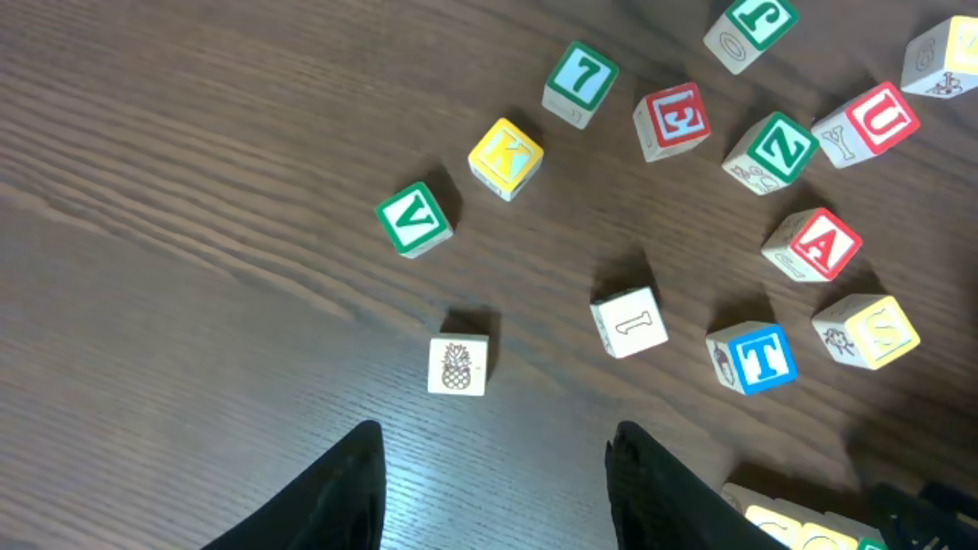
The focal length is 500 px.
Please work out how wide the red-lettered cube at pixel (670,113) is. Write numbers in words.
Four centimetres.
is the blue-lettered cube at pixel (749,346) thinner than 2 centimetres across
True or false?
False.
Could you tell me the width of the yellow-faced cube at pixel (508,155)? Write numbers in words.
Three centimetres.
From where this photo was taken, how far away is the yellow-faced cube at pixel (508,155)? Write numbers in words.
Twenty-six centimetres.
